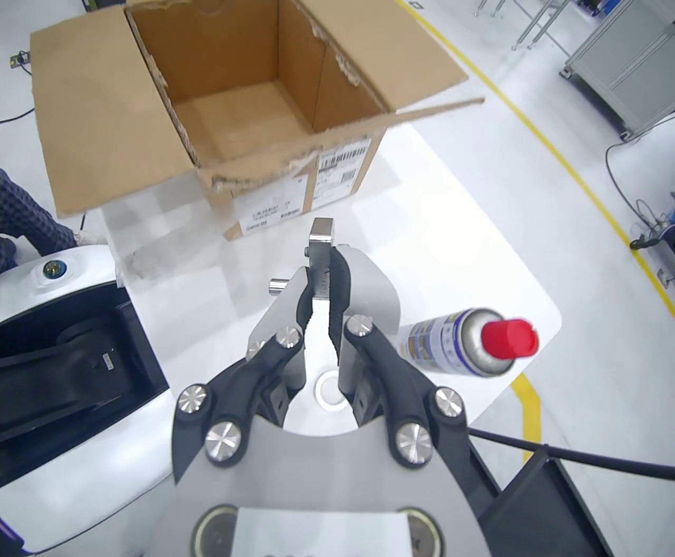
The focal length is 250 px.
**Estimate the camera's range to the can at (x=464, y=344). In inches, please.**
8.7 inches

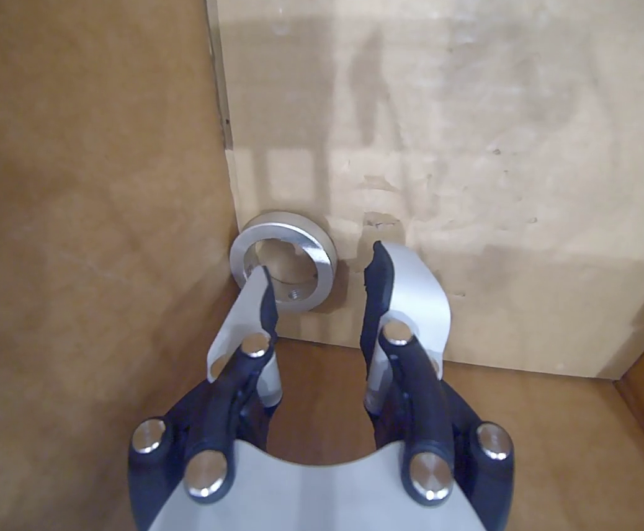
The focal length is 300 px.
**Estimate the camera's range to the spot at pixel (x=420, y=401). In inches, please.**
2.7 inches

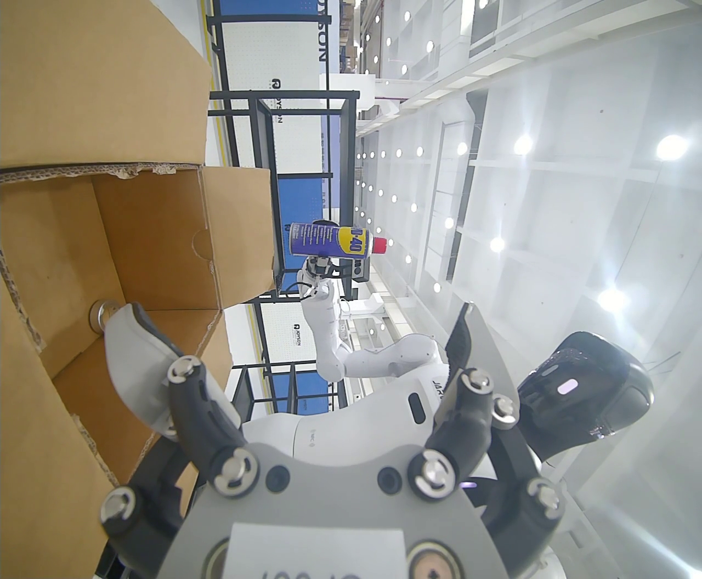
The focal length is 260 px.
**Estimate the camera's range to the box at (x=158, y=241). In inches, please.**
15.3 inches

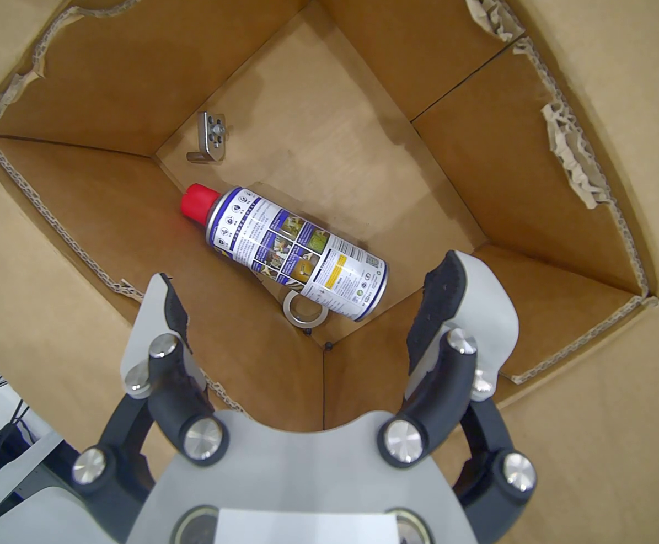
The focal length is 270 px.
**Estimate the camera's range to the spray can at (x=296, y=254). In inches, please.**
8.5 inches

